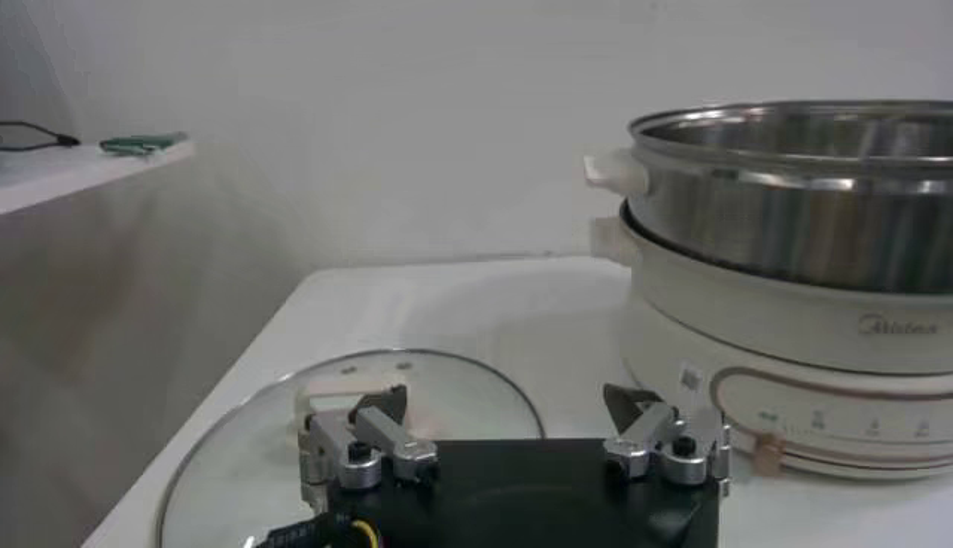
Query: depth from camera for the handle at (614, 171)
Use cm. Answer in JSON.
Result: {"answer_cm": 36.6}
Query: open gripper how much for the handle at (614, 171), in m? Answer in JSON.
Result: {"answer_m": 0.046}
